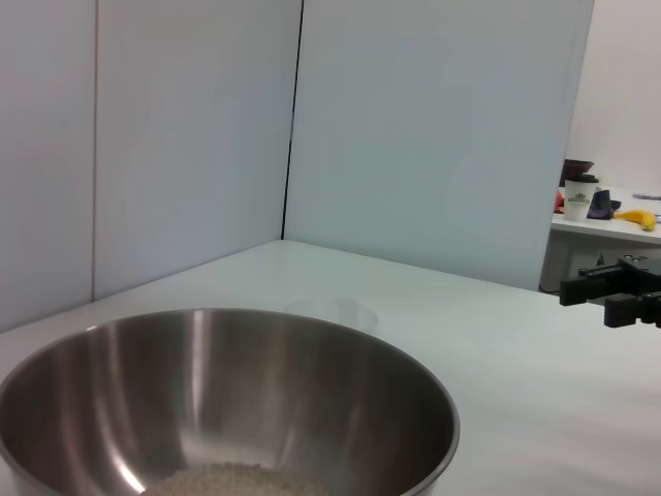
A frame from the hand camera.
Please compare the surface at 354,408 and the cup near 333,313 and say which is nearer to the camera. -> It looks like the surface at 354,408 is nearer.
